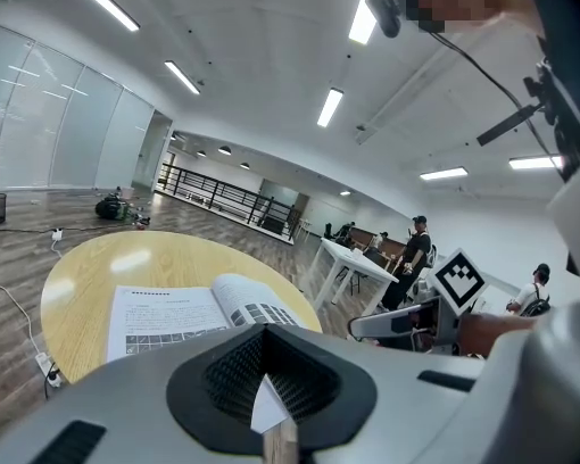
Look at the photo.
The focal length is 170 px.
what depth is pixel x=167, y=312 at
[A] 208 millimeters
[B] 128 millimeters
A
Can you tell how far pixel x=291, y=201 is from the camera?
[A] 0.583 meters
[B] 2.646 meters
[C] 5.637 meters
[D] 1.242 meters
C
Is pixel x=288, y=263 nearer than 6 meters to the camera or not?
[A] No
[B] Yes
B
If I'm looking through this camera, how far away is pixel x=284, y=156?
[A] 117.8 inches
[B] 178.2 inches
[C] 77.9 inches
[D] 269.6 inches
B
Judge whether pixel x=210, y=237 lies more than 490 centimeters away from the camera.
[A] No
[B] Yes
A
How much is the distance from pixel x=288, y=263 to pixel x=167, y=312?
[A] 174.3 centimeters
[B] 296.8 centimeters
B
